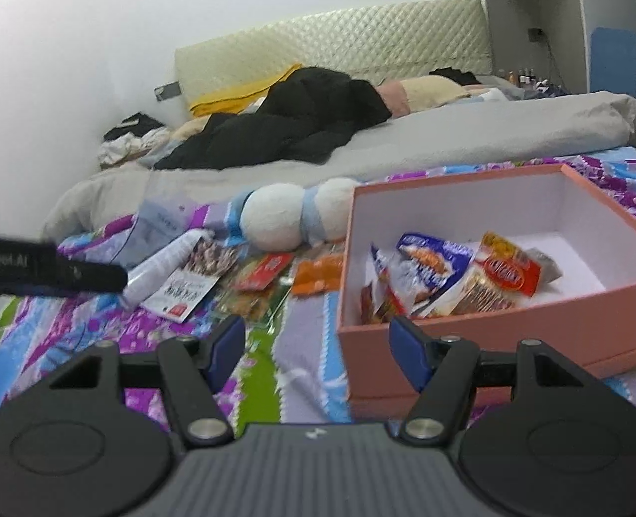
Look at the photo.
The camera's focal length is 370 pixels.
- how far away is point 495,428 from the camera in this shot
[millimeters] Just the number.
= 54
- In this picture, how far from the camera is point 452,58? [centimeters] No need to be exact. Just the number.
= 177
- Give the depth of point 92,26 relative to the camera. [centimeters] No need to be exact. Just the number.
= 161
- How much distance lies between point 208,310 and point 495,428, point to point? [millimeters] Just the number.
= 524
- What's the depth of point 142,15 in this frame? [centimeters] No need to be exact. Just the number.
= 172
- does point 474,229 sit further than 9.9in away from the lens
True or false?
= True.
